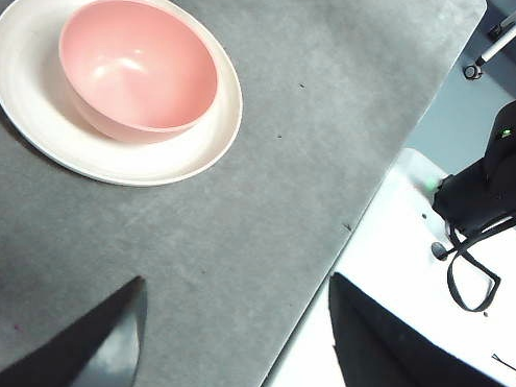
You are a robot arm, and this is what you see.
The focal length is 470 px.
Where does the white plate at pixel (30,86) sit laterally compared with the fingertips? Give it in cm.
15.9 cm to the left
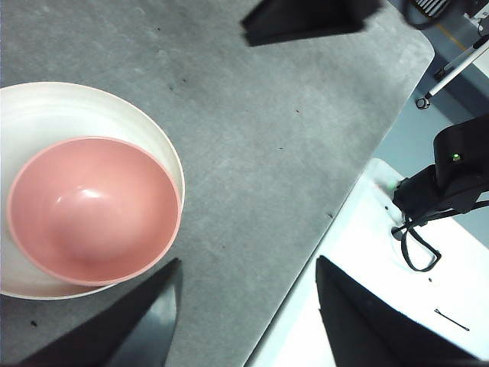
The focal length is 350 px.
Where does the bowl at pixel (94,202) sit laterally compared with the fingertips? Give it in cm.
13.8 cm to the left
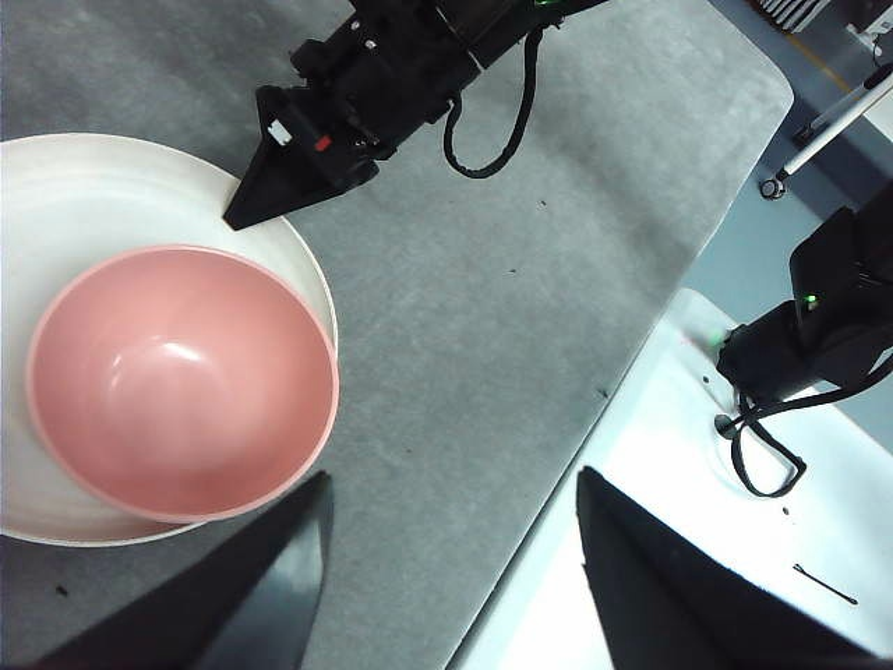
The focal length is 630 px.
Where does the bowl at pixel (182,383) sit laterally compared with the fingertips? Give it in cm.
13.2 cm to the left
